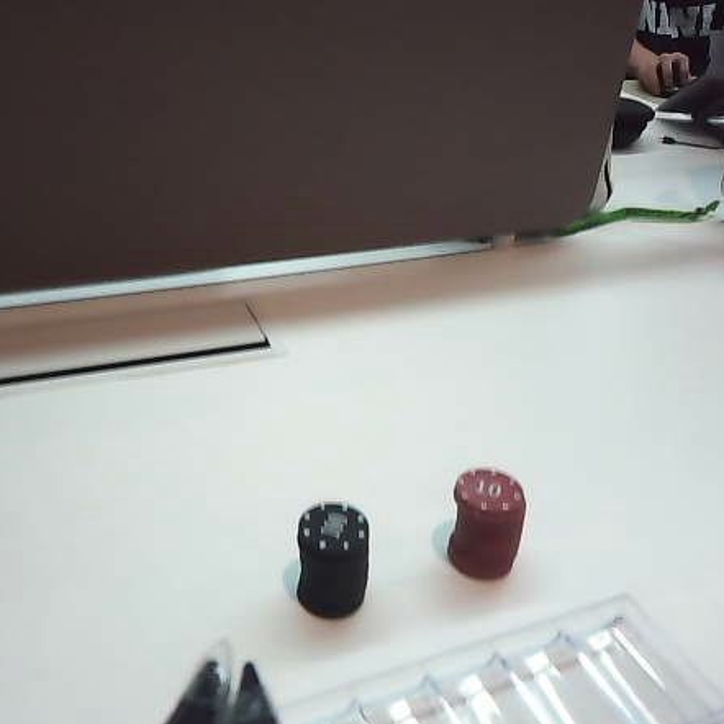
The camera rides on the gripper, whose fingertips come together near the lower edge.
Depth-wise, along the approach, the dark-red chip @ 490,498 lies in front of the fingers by 28 cm.
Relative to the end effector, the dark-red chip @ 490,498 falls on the right.
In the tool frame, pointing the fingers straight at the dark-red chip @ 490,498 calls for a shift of 12 cm to the right and 18 cm down.
